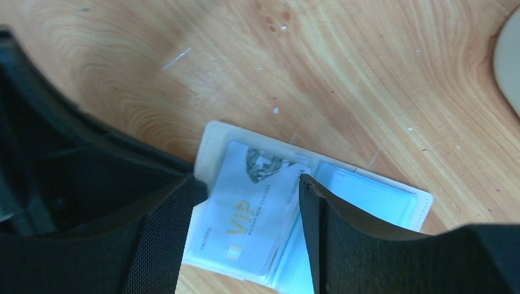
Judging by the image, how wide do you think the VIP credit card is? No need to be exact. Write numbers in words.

two inches

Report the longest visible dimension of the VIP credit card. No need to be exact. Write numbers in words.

three inches

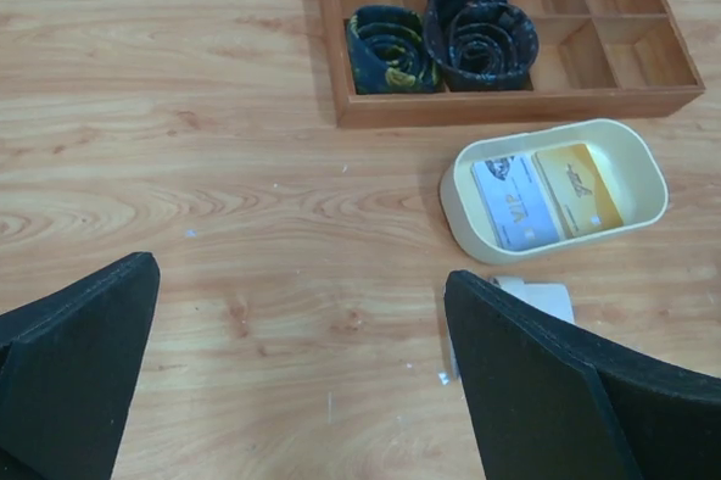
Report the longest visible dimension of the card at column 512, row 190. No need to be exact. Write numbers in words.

three inches

